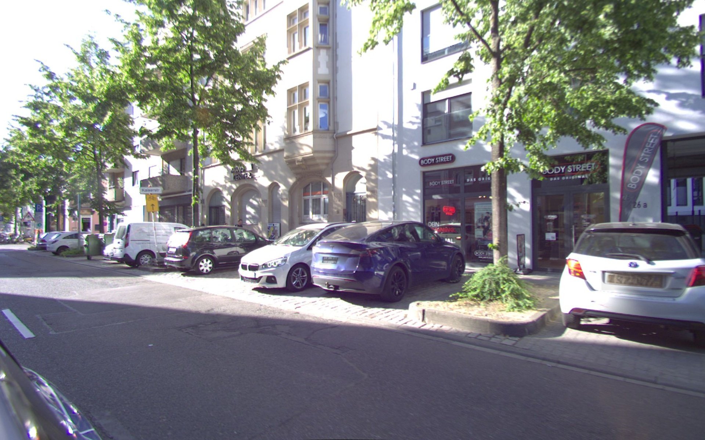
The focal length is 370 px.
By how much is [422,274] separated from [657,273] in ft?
13.9

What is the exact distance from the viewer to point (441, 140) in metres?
13.1

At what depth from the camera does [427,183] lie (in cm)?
1365

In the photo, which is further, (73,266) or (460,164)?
(73,266)

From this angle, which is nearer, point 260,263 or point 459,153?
point 260,263

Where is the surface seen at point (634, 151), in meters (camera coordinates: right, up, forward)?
(7.25, 1.64, 9.23)

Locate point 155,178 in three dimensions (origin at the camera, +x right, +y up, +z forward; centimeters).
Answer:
(-1550, 318, 2963)

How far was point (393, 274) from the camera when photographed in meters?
7.12

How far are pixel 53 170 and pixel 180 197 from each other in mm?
10803

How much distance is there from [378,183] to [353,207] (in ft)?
5.69

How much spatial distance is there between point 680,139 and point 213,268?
13.8 m

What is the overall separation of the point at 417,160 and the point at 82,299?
35.5 ft

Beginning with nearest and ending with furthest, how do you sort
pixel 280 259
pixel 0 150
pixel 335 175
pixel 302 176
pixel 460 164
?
pixel 280 259
pixel 460 164
pixel 335 175
pixel 302 176
pixel 0 150

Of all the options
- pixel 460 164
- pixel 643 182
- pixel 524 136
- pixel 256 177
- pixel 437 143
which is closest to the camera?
pixel 524 136

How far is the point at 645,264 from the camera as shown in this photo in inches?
175

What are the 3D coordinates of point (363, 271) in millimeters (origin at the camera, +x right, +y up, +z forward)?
(302, -960, 6816)

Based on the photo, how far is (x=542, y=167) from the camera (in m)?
7.02

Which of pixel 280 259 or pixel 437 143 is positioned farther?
pixel 437 143

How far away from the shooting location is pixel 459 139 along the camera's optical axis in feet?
41.4

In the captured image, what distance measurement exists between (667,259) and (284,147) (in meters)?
15.4

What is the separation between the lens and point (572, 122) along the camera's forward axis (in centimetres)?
646

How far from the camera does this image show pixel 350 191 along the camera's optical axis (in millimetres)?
16500

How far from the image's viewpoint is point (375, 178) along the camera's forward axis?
1488cm
